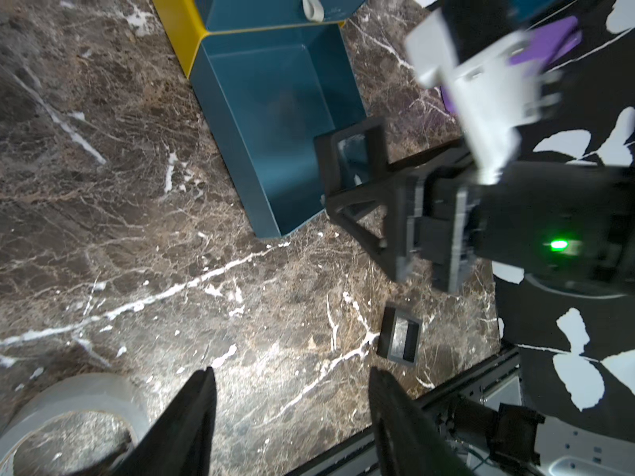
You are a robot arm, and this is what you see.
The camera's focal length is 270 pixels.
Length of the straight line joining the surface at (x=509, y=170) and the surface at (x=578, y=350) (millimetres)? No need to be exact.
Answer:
Approximately 707 mm
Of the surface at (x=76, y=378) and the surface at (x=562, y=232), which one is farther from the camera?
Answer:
The surface at (x=76, y=378)
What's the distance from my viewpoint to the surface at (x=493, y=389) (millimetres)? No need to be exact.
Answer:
Approximately 596 mm
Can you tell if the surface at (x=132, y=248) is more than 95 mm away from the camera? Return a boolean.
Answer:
True
